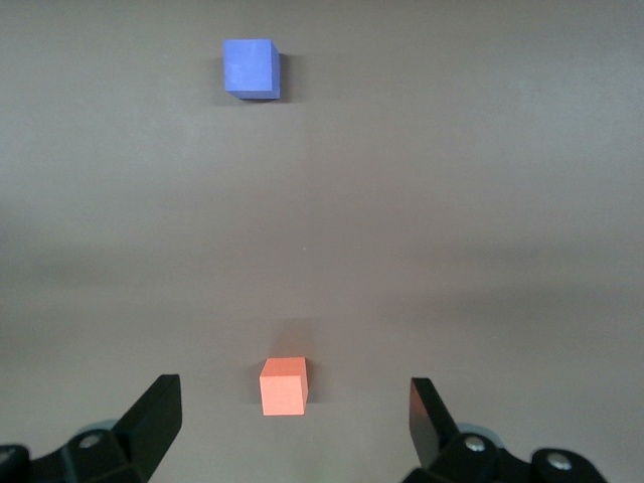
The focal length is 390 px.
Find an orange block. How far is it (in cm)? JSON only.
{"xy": [283, 386], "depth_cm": 56.6}
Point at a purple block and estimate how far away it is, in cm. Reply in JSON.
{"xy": [251, 67], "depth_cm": 47.9}
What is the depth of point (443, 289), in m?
0.585
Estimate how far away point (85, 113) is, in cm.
55.9
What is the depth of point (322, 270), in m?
0.588
